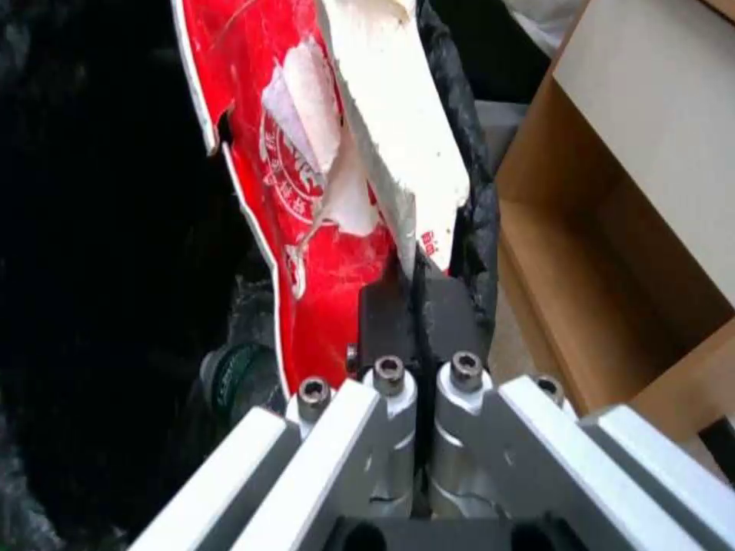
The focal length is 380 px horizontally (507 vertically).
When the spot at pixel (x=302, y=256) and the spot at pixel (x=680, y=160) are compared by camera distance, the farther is the spot at pixel (x=680, y=160).
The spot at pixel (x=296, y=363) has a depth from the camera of 0.141 m.
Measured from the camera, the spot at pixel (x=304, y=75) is 0.122 m away.
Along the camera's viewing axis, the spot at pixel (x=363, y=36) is 0.120 m out.
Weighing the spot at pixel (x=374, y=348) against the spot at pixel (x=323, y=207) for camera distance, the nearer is the spot at pixel (x=374, y=348).
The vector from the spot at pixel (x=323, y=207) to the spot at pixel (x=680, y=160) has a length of 0.496 m.
